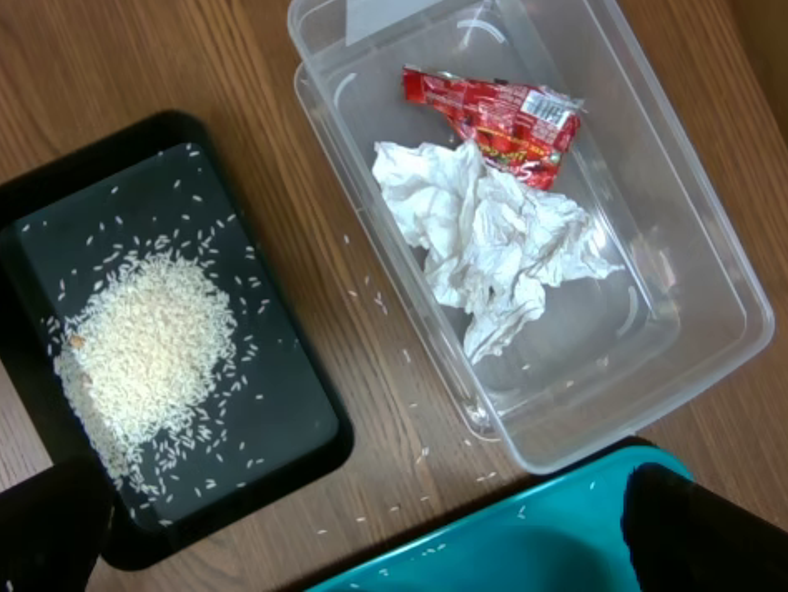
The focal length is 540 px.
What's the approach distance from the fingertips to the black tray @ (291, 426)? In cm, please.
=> 24.8 cm more.
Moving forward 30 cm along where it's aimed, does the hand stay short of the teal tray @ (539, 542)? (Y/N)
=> N.
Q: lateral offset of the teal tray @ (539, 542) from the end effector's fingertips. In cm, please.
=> 13.1 cm right to line up with the teal tray @ (539, 542).
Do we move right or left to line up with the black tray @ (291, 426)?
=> Should be left.
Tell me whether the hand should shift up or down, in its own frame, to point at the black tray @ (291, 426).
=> In the end effector's frame, pointing straight at the black tray @ (291, 426) requires the gripper to move down.
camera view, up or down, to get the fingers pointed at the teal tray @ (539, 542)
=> Needs to go down.
